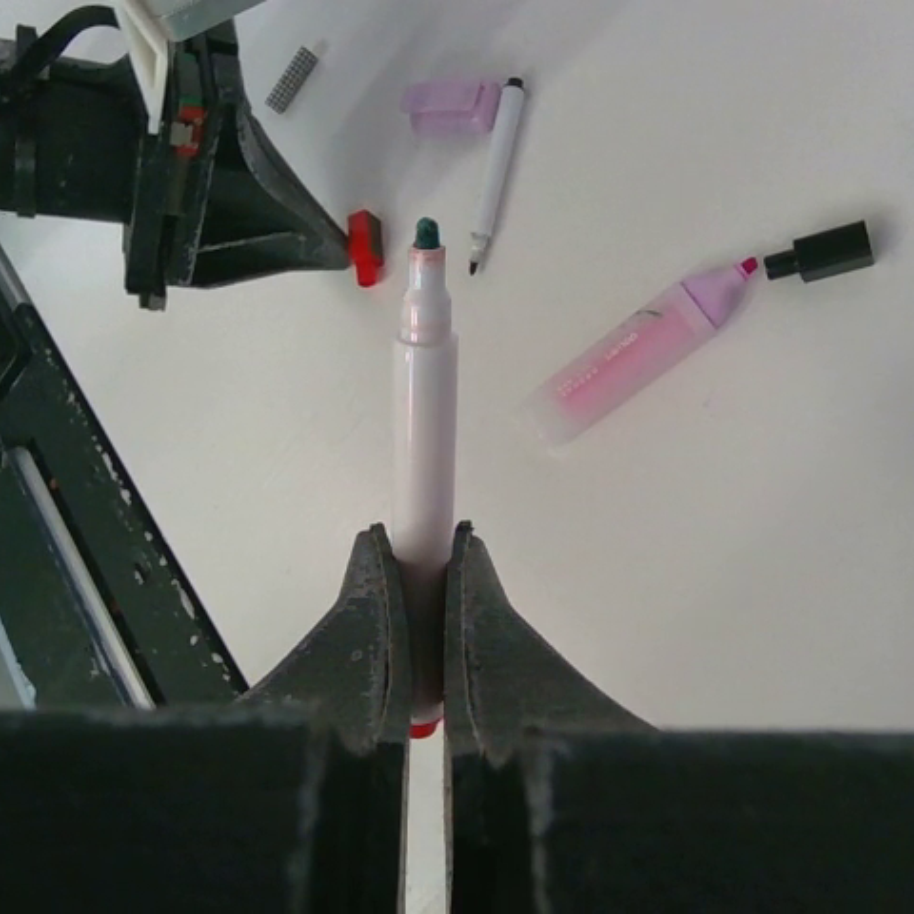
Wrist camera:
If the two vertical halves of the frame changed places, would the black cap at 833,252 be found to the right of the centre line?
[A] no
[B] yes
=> A
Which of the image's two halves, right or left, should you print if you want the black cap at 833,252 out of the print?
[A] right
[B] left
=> B
